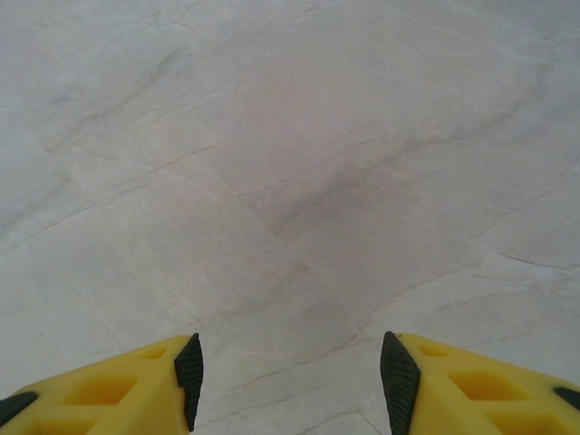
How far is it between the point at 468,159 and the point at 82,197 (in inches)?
7.95

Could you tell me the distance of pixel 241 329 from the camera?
6.44 inches

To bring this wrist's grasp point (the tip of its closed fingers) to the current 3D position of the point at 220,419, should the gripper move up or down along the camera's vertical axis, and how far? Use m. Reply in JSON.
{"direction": "down", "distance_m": 0.052}

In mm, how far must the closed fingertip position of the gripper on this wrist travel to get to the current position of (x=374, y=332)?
78

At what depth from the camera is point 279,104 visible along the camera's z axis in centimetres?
19.7

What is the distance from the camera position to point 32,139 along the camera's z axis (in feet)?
0.663

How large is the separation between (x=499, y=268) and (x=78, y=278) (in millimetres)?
203

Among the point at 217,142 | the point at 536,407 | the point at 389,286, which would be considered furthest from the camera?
the point at 217,142

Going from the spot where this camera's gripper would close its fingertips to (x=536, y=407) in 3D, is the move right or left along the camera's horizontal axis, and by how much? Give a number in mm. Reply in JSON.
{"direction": "right", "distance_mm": 38}

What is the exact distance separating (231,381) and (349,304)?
0.063m

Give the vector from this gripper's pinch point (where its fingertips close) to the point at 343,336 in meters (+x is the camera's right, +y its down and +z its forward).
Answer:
(0.024, 0.018, 0.067)

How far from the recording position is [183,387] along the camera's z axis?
7.8 cm

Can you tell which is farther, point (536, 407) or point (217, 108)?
point (217, 108)

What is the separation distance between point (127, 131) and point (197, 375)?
6.16 inches

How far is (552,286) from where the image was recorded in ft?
0.523

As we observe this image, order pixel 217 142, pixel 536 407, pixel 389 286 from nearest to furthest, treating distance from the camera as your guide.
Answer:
1. pixel 536 407
2. pixel 389 286
3. pixel 217 142

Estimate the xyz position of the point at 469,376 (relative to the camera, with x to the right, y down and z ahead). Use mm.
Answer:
(36, 31, 68)

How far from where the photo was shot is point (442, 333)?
15.7 centimetres

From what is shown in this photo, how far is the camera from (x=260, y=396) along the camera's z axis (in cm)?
15.5

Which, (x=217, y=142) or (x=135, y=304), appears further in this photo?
(x=217, y=142)

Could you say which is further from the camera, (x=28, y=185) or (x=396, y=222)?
(x=28, y=185)

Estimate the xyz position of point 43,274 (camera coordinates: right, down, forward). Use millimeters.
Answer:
(-123, 28, 178)

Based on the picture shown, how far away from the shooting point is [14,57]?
0.724 ft

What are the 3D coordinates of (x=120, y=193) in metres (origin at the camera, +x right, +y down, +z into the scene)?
(-0.088, -0.013, 0.188)

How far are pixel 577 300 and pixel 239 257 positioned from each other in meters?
0.154

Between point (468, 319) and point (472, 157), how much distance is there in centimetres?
8.1

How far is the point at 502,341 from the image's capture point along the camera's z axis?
0.154m
